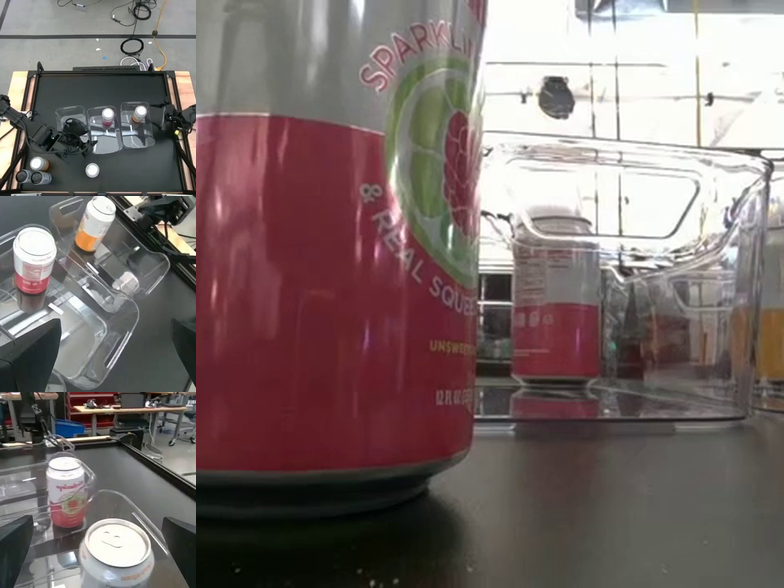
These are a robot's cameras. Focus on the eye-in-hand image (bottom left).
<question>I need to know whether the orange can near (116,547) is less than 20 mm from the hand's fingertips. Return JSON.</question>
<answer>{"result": false}</answer>
